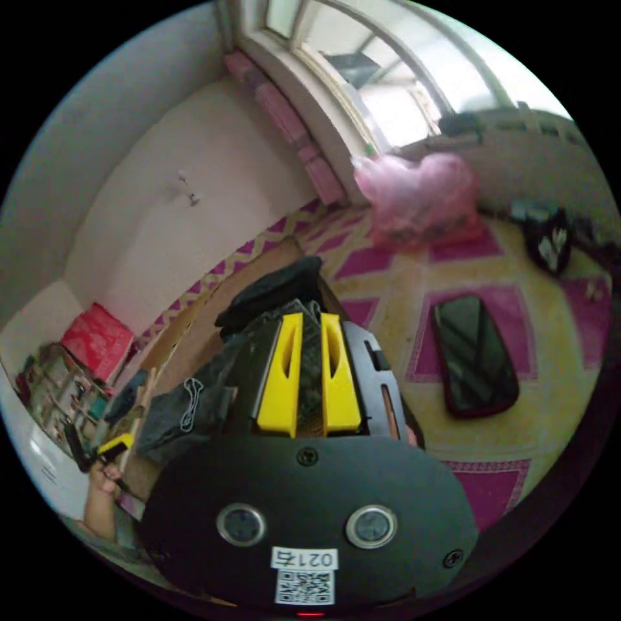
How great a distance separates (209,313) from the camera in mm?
1211

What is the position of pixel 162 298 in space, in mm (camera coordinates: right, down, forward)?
(-2182, -257, 2149)

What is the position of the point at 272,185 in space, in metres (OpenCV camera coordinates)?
(-0.462, -1.503, 1.791)

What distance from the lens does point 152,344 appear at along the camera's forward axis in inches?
75.78

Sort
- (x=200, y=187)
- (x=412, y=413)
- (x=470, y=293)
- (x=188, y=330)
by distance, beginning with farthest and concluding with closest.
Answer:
(x=200, y=187) → (x=188, y=330) → (x=470, y=293) → (x=412, y=413)

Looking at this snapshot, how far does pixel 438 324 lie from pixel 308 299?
1.032ft

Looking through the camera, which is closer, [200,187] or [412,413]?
[412,413]

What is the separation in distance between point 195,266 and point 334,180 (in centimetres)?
194.4

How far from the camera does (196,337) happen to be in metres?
0.973

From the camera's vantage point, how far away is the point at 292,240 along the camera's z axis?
5.515 feet

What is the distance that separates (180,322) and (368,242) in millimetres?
1959

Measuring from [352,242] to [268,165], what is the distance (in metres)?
1.746

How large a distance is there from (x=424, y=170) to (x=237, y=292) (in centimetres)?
123.6

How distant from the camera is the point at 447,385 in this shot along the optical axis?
21.7 cm

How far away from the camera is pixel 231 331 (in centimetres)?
59.1

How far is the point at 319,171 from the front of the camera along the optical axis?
149.7 cm

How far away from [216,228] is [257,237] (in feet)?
1.728

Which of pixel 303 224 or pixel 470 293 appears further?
pixel 303 224

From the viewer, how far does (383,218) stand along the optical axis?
22.84 inches

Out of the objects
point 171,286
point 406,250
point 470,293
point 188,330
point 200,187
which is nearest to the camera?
point 470,293

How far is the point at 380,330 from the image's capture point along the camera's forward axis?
1.240 ft

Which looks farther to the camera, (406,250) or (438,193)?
(406,250)

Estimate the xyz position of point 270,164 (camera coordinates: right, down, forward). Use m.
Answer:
(-0.483, -1.745, 1.667)
